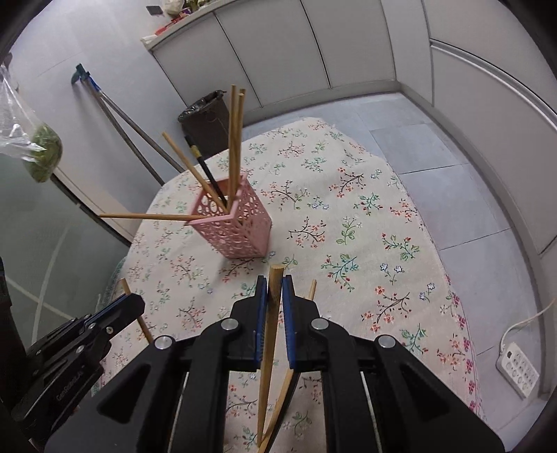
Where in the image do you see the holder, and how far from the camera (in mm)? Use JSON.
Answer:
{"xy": [237, 223], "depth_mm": 246}

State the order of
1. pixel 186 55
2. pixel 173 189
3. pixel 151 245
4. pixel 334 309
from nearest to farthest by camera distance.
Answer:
pixel 334 309
pixel 151 245
pixel 173 189
pixel 186 55

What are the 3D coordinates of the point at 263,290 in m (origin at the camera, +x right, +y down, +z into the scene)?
(-0.006, 0.031, 0.107)

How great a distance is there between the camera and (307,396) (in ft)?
0.599

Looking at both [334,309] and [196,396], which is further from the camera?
[334,309]

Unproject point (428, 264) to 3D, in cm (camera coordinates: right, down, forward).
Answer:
(18.5, 4.1, 20.7)

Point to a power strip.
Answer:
(519, 369)

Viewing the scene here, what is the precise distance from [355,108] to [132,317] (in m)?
1.191

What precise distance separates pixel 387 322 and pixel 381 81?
1253 mm

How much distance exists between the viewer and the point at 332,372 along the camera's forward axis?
0.177ft

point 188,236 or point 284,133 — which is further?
point 284,133

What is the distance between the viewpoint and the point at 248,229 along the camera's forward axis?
27.0 centimetres

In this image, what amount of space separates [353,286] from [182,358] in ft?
0.715

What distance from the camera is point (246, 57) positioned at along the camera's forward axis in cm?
82.3

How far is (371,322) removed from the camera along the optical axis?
207mm

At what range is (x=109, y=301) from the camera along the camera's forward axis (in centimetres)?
37.6

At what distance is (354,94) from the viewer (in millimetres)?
984

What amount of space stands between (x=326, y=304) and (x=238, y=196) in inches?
6.48

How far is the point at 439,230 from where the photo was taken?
0.468 metres
